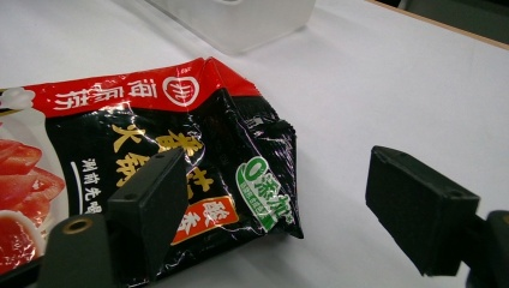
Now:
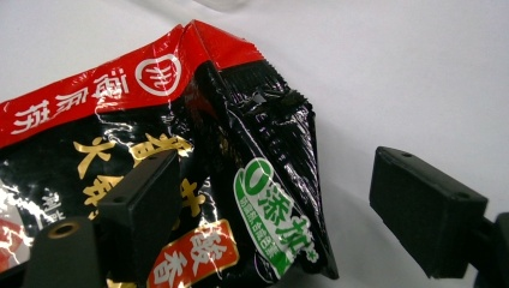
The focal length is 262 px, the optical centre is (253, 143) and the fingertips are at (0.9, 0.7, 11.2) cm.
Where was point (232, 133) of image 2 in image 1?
[238, 139]
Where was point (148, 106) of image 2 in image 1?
[170, 110]
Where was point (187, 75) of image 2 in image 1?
[205, 94]
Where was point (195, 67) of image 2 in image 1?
[212, 91]
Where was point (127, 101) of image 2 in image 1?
[155, 104]
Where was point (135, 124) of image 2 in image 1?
[160, 121]
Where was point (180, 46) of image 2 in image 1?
[201, 73]
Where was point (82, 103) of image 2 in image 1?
[119, 98]
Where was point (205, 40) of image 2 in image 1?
[221, 73]
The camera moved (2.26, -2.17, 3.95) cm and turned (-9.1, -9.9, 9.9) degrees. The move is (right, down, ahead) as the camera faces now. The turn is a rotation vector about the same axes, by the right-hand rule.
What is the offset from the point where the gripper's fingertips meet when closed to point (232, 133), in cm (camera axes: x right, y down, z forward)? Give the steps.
Same point in image 1: (238, 139)
Lens distortion: small
Corrected for the turn = (238, 139) rotated by (9.1, 9.9, -9.9) degrees = (279, 96)
Parallax in x = 279 - 232 = 47 px
Pixels from centre = 279 - 253 = 26 px
Depth = (focal length × move right - pixels from centre × move ahead) / parallax = (262 × 2.26 - 26 × 3.95) / 47 = (592.12 - 102.7) / 47 = 489.42 / 47 = 10.4 cm
Right of the camera = (x - centre x) × depth / focal length = (232 - 253) × 10.4 / 262 = -0.8 cm
Down from the camera = (y - centre y) × depth / focal length = (133 - 143) × 10.4 / 262 = -0.4 cm
Offset = (right, down, depth) - fingertips = (-0.8, -0.4, 10.4) - (0.9, 0.7, 11.2) = (-1.7, -1.1, -0.8) cm
Between the fingers? maybe
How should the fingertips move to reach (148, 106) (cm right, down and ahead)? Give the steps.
Same point in image 1: (170, 110)
Lens distortion: small
Corrected for the turn = (170, 110) rotated by (9.1, 9.9, -9.9) degrees = (208, 80)
Parallax in x = 208 - 148 = 60 px
Pixels from centre = 208 - 253 = -45 px
Depth = (focal length × move right - pixels from centre × move ahead) / parallax = (262 × 2.26 - (-45) × 3.95) / 60 = (592.12 - (-177.75)) / 60 = 769.87 / 60 = 12.8 cm
Right of the camera = (x - centre x) × depth / focal length = (148 - 253) × 12.8 / 262 = -5.1 cm
Down from the camera = (y - centre y) × depth / focal length = (106 - 143) × 12.8 / 262 = -1.8 cm
Offset = (right, down, depth) - fingertips = (-5.1, -1.8, 12.8) - (0.9, 0.7, 11.2) = (-6.0, -2.5, 1.6) cm
Between the fingers? no
